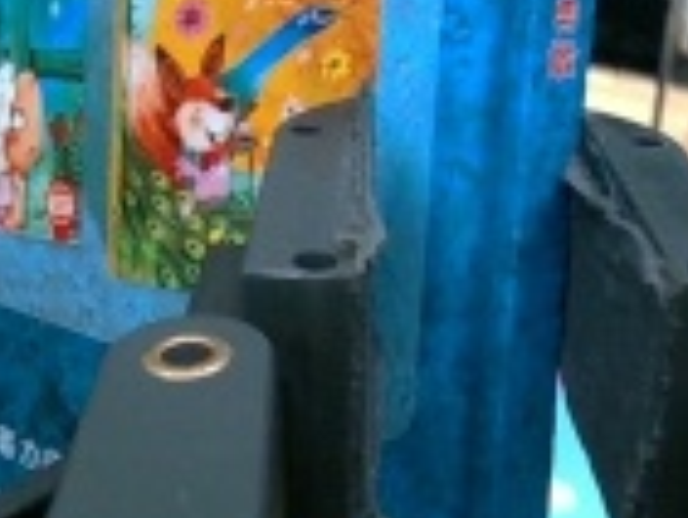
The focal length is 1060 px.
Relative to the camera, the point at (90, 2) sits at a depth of 13.0 cm.
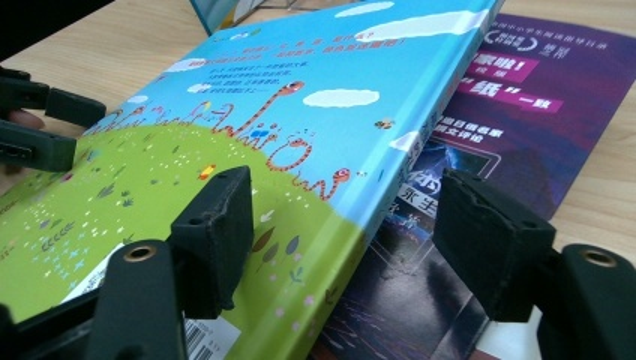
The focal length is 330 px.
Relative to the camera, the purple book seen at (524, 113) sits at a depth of 15.2 cm.
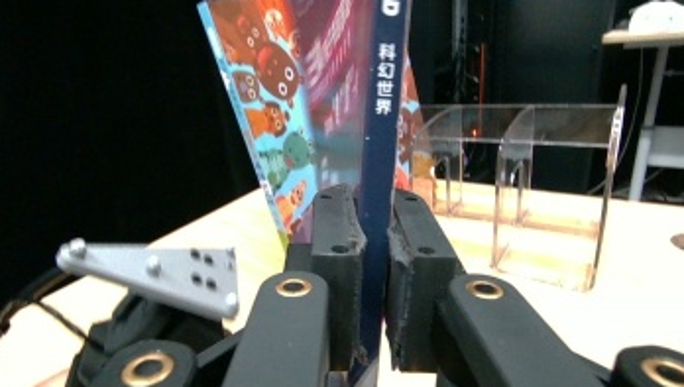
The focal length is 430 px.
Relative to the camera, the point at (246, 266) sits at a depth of 45.8 cm.
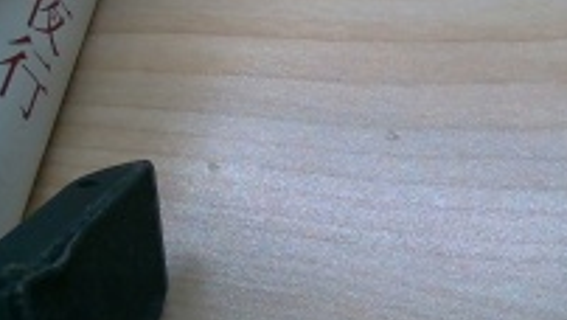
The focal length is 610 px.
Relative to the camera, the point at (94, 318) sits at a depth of 7.2 cm.
